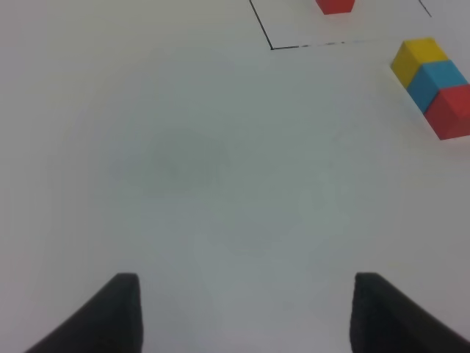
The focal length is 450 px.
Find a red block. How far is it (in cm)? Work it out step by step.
Pixel: (448, 114)
Endpoints: (447, 88), (447, 138)
Apparent span = 138 - 88 = 50 px
True span ~ 5.0 cm
Distance = focal length * true span / apparent span = 450 * 5.0 / 50 = 45.0 cm
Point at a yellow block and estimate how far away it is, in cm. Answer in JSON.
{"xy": [416, 51], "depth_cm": 48.4}
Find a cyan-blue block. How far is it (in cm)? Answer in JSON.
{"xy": [435, 76], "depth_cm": 46.6}
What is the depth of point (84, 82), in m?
0.47
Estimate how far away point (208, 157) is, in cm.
42.6
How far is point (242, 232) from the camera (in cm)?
38.3
